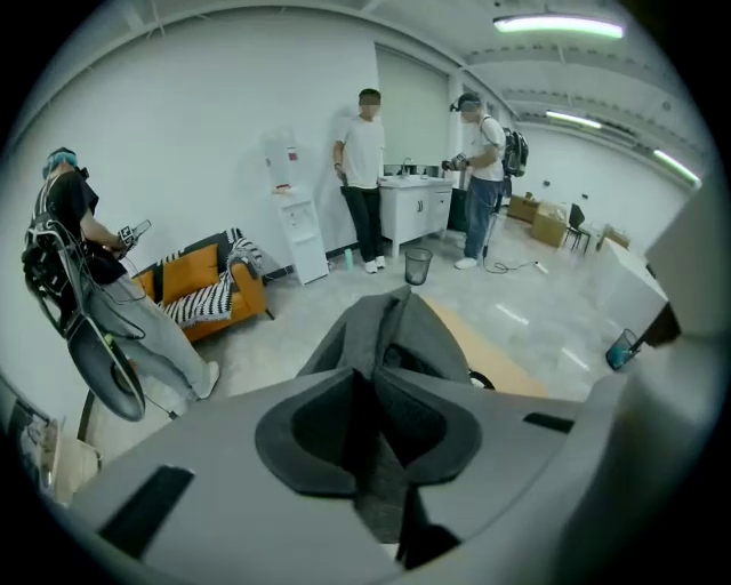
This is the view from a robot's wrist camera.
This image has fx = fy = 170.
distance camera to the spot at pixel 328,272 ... 62 inches
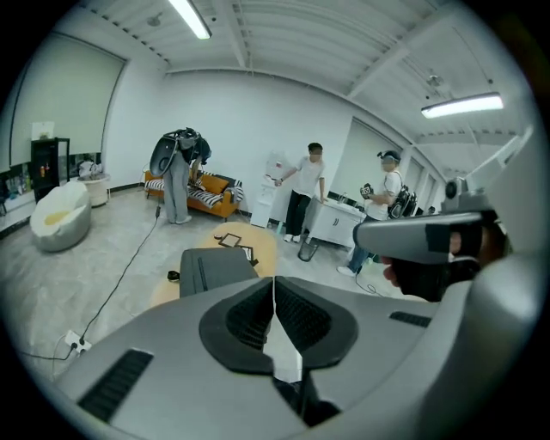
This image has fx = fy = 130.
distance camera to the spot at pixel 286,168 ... 81 inches
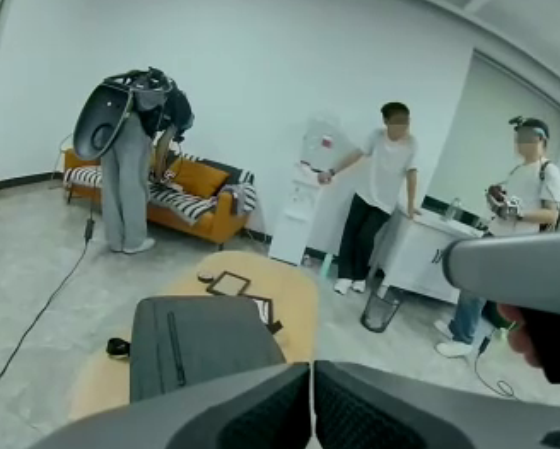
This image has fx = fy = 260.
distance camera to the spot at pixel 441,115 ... 73 inches
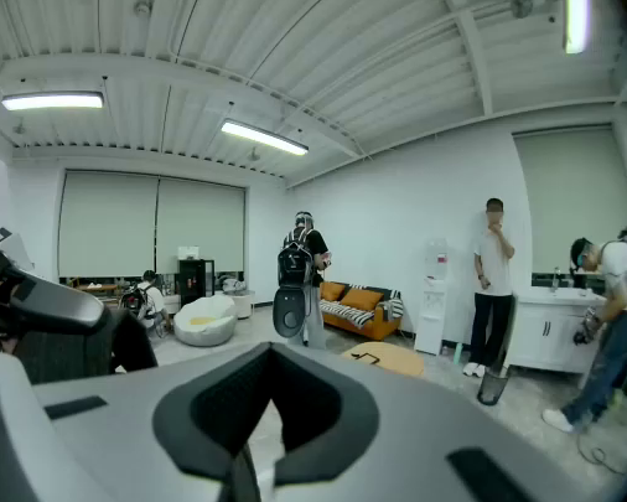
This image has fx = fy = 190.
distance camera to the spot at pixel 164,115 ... 56 inches
